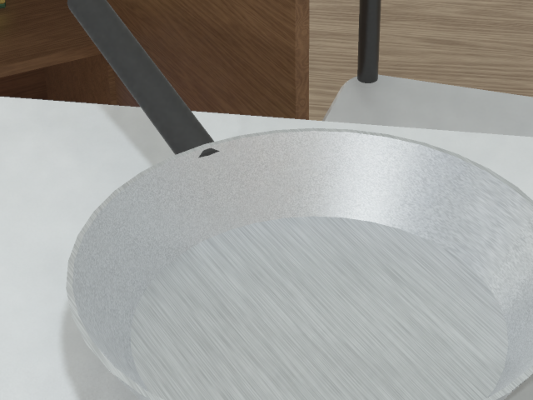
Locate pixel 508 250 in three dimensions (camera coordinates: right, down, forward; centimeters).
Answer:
(12.3, 2.6, 63.5)

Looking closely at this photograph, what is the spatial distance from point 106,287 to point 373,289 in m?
0.14

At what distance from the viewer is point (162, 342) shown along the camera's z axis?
0.61 meters

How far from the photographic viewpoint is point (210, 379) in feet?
1.92

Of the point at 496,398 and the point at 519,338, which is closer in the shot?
the point at 496,398

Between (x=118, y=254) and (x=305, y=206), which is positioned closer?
(x=118, y=254)

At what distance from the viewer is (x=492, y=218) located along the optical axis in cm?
64.8

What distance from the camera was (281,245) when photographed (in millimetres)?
673

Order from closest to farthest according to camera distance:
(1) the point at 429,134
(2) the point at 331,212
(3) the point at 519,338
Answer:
(3) the point at 519,338 → (2) the point at 331,212 → (1) the point at 429,134

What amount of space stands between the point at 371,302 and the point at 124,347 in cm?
12.7

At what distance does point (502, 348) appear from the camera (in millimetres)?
601

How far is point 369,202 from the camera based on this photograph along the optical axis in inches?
27.13

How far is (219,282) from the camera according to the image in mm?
647

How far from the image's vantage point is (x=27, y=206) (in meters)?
0.71

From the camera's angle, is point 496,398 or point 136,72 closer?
point 496,398

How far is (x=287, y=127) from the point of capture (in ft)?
2.56

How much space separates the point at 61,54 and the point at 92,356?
0.93 m

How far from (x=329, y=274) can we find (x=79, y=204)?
0.16 meters

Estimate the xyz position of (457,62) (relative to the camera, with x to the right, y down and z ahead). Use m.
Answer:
(0.409, -0.293, 2.668)

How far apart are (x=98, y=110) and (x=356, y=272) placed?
0.772ft

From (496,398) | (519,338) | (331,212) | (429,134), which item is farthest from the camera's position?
(429,134)

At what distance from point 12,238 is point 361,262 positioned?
0.635 feet

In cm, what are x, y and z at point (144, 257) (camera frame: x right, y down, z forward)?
(-6.3, 3.0, 64.8)
